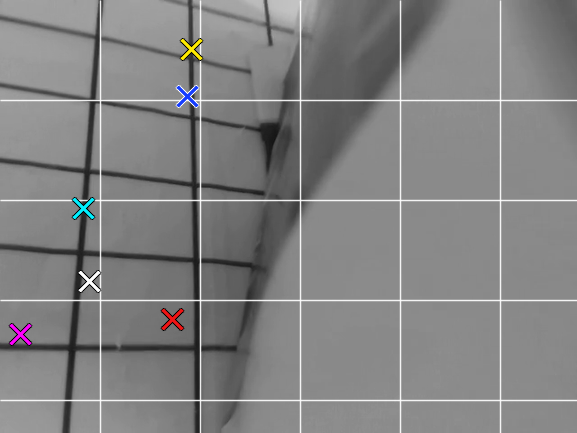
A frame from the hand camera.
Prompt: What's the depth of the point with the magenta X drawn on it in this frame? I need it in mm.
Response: about 225 mm

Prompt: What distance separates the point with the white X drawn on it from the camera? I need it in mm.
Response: about 246 mm

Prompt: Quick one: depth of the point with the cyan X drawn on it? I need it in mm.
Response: about 262 mm

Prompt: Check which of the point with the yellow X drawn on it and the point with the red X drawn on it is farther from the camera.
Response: the point with the yellow X drawn on it

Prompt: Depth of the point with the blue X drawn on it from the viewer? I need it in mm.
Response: about 320 mm

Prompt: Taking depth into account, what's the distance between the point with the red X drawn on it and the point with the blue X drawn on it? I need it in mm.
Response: about 137 mm

